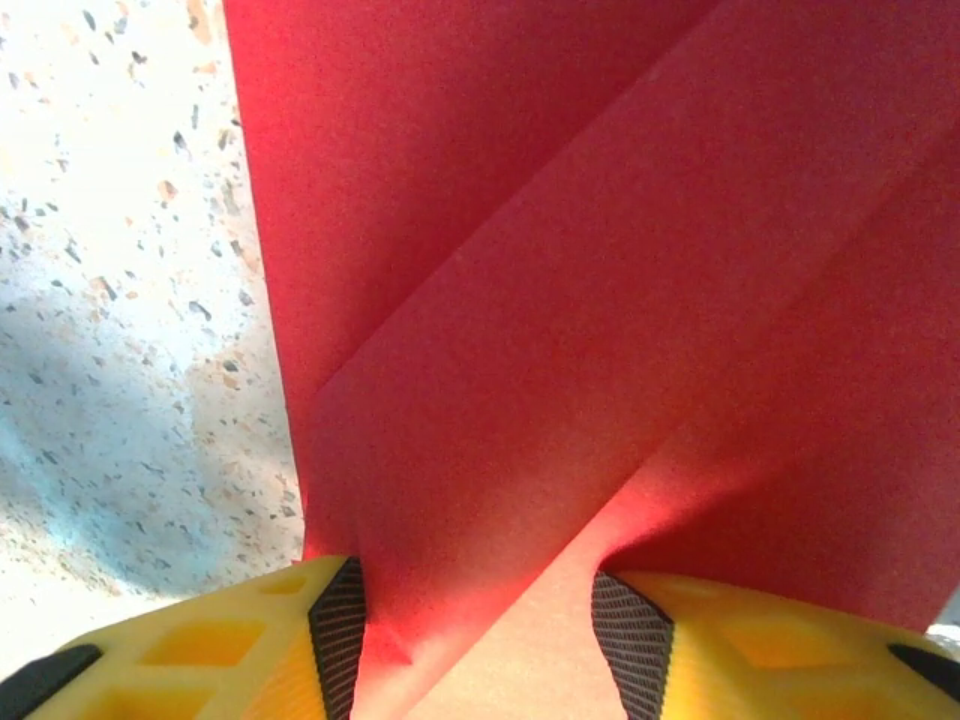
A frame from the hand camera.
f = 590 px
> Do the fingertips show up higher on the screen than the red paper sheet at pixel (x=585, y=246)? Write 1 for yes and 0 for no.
0
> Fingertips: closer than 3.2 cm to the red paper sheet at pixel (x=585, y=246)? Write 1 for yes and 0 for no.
0
